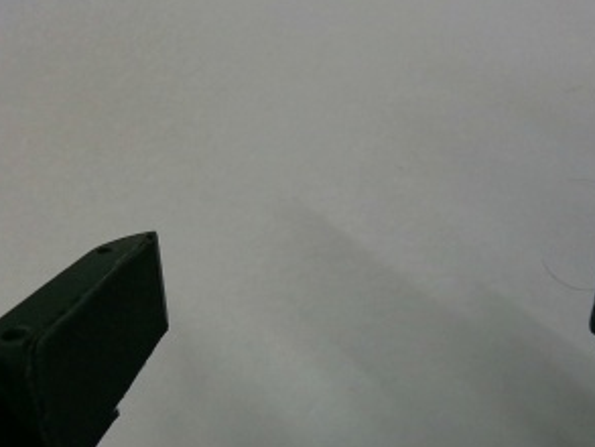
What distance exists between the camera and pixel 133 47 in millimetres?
220

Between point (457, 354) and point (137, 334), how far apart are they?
85 millimetres

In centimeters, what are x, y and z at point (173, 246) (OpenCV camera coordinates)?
(-4.3, 0.8, 16.1)

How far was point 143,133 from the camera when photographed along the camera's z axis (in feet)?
0.63

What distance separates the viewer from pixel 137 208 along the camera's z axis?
0.567ft

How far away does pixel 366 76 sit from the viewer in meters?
0.18

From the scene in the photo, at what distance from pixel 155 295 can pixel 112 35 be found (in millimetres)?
188

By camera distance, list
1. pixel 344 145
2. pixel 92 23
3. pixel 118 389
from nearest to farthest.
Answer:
pixel 118 389 → pixel 344 145 → pixel 92 23

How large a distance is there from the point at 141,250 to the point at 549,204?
0.12 m

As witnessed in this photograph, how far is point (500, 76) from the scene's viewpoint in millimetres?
162

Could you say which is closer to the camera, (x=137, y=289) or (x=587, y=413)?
(x=137, y=289)

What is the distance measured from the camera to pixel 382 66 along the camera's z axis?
17.8 cm

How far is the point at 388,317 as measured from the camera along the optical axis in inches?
5.15

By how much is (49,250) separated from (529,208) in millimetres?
171

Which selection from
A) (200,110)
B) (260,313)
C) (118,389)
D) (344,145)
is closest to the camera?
(118,389)

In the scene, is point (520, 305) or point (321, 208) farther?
point (321, 208)

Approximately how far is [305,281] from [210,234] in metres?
0.04

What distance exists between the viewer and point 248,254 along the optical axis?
15.2 centimetres

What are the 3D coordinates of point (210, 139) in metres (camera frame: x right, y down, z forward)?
(-0.035, -0.034, 0.180)

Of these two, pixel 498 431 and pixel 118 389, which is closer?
pixel 118 389

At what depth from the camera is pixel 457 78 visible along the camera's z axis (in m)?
0.17

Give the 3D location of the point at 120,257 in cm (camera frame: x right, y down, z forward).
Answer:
(-3.1, 0.6, 8.1)

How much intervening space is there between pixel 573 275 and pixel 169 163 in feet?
0.49
